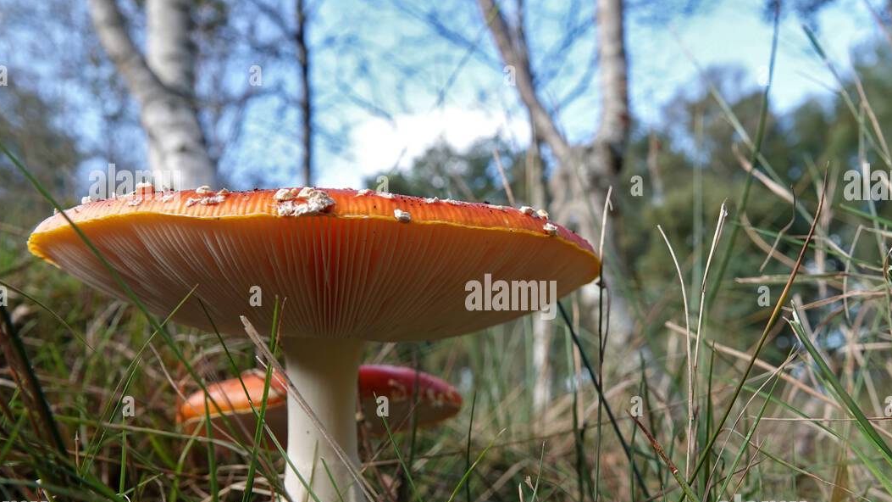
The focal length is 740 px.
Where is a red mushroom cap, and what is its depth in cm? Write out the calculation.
Pixel: (315, 259)
Opposite edges: (29, 246), (597, 268)
Size in the image = √((597 - 29)² + (268 - 246)²) = 568 px
Real size ≈ 13.5 cm
Distance = focal length × real size / size in the image = 740 × 13.5 / 568 = 17.6 cm
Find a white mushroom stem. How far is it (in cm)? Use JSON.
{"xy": [324, 484], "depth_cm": 22.0}
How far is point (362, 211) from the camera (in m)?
0.156
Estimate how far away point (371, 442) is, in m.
0.298
